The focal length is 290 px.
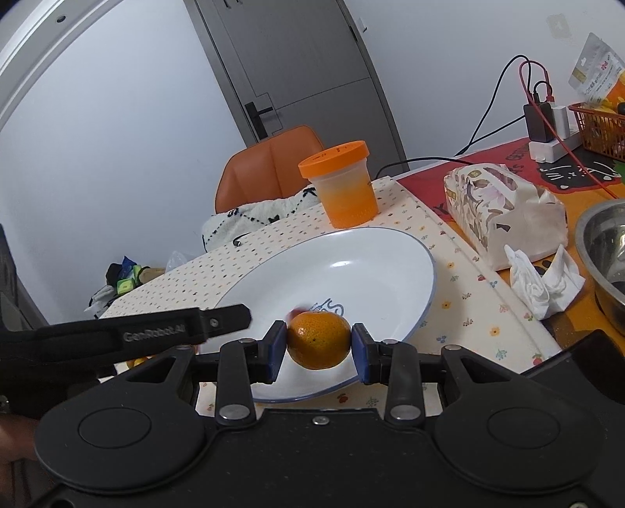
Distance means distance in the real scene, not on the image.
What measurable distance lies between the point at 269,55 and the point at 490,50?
4.178 ft

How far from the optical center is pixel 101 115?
4.445ft

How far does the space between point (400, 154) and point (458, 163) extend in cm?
134.7

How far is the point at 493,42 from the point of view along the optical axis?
545mm

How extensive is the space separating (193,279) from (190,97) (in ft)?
4.90

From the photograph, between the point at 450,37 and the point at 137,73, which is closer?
the point at 450,37

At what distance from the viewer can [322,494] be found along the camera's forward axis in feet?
0.12

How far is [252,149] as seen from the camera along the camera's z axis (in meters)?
1.01

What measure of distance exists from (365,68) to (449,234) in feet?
5.39

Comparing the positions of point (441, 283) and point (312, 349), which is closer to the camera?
point (312, 349)

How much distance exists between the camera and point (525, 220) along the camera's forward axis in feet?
0.64

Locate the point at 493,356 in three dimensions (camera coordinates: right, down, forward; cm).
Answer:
(11.1, 6.3, 15.6)

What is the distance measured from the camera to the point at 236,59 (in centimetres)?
137.2

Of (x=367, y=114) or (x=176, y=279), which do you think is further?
(x=367, y=114)

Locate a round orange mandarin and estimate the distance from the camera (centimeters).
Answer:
[318, 340], 12.8 centimeters

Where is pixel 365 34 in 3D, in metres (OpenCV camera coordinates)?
(0.253, -1.287, 1.308)

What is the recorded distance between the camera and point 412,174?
52.2 centimetres

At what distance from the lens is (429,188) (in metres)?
0.43
